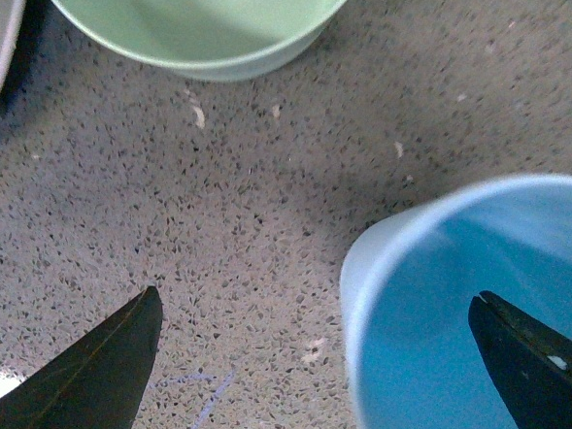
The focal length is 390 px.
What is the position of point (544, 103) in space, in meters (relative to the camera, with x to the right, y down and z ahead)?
(0.109, -0.047, 0.165)

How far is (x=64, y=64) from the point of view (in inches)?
6.46

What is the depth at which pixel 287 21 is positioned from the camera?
0.16m

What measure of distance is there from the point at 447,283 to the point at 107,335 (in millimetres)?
131

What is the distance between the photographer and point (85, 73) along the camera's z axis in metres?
0.16

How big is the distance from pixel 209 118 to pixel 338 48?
2.46 inches

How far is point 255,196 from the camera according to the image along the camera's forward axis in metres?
0.16

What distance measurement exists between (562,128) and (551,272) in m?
0.08

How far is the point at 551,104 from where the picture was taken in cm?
16.5

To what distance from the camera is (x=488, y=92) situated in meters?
0.17

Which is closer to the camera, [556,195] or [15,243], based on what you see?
[556,195]

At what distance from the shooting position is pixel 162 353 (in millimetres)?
161

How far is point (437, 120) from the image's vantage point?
165mm

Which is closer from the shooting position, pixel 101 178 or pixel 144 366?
pixel 144 366

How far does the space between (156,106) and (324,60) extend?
0.07 meters

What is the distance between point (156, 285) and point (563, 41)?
20.1 centimetres

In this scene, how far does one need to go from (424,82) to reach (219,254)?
11.3 cm

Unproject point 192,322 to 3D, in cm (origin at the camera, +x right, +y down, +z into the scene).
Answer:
(-3.9, 4.6, 16.2)

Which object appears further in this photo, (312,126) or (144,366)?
(312,126)

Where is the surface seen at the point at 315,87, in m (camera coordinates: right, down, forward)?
(0.012, -0.053, 0.165)

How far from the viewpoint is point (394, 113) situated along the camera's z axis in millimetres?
165
